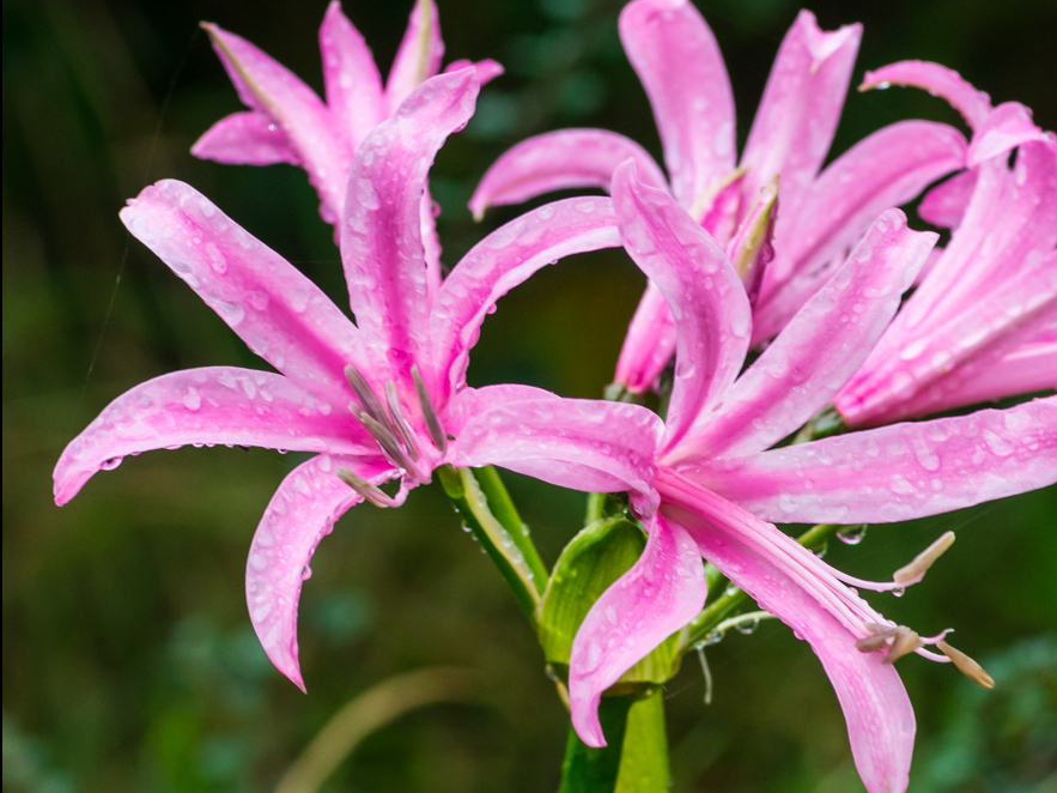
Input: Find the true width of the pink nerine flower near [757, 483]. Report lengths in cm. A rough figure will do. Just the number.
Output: 8
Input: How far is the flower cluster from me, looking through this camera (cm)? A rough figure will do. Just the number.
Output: 21
